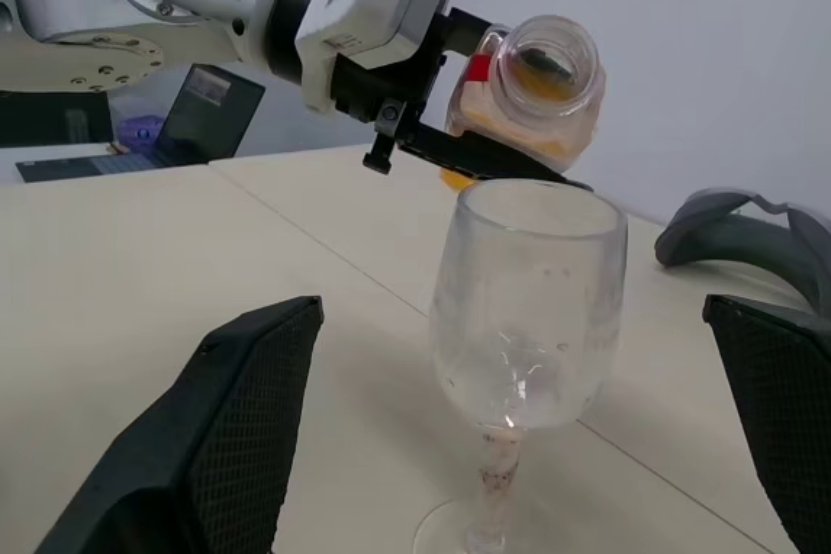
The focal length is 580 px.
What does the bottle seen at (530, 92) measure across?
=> 5.2 cm or so.
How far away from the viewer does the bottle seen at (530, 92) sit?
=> Its depth is about 20.7 cm.
